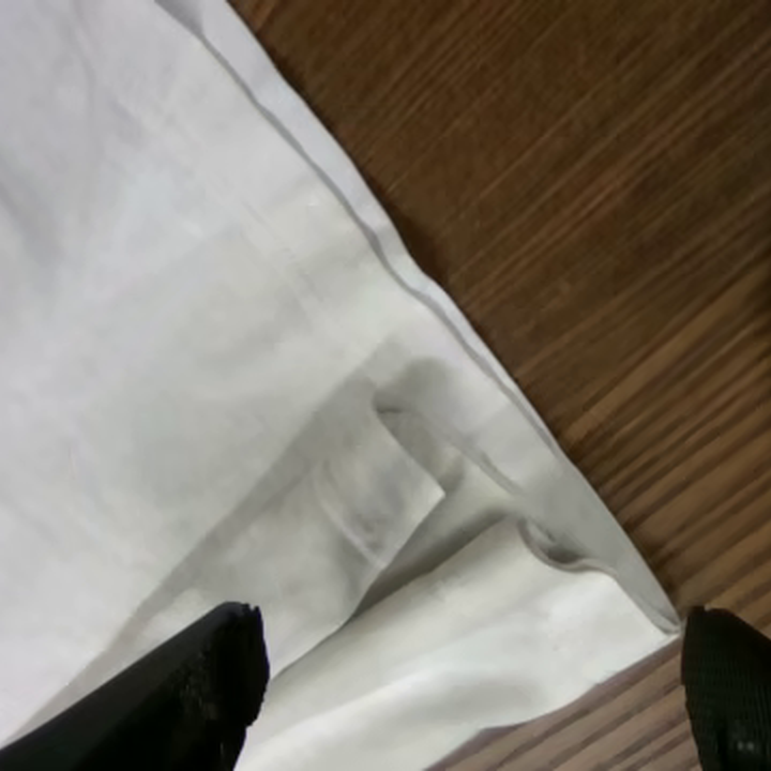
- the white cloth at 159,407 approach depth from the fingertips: 4 in.
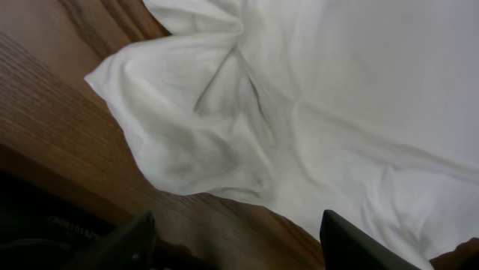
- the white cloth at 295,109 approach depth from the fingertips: 5 in.
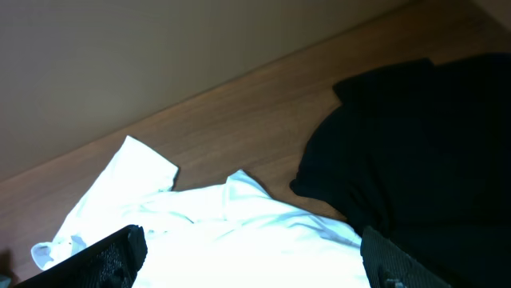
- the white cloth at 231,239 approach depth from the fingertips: 11 in.
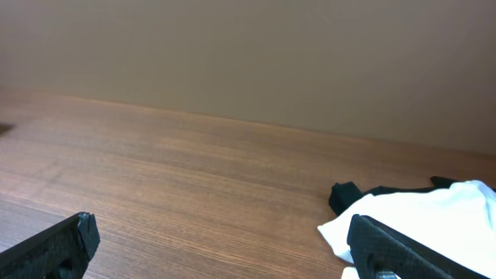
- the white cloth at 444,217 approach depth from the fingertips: 7 in.
